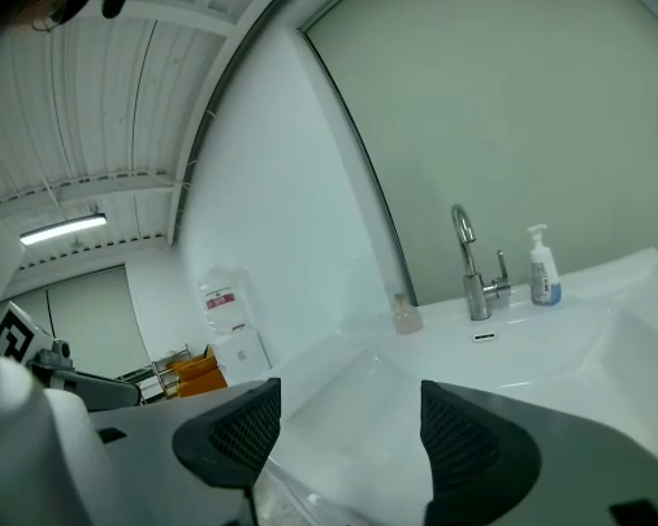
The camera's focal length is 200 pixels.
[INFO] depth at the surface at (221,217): 1476 millimeters
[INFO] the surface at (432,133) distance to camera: 566 millimeters
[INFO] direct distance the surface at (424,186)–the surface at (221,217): 1462 millimeters
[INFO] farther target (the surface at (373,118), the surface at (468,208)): The surface at (373,118)
